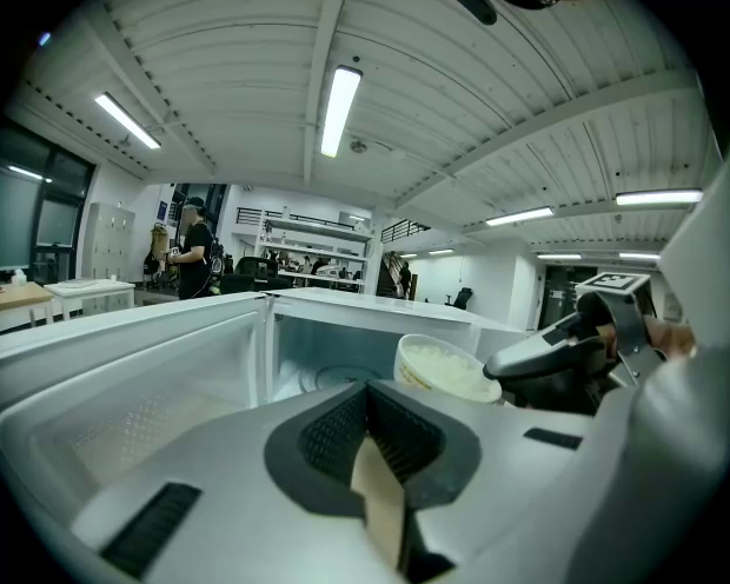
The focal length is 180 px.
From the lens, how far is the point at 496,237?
4.313 m

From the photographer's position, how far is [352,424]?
8.3 centimetres

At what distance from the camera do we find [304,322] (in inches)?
19.30

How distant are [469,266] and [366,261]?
363.2 centimetres

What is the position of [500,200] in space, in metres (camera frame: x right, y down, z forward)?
(2.558, -1.731, 2.665)

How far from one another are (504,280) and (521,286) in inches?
23.15

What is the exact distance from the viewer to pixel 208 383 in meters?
0.155

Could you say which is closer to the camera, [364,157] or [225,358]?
[225,358]

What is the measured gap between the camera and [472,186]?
2519mm

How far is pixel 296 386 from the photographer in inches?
13.80

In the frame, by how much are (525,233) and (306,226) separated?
5.176 m

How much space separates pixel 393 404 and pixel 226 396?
0.246m

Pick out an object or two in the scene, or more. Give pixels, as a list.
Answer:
- ribbed white ceiling [483, 120]
- person [197, 245]

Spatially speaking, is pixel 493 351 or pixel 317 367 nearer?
pixel 493 351

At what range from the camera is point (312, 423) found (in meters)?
0.060

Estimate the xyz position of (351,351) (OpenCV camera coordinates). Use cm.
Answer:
(-4.1, 18.2, 52.7)

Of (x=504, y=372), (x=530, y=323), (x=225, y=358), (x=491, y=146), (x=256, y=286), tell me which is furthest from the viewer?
(x=530, y=323)

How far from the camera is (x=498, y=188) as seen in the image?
2345 mm
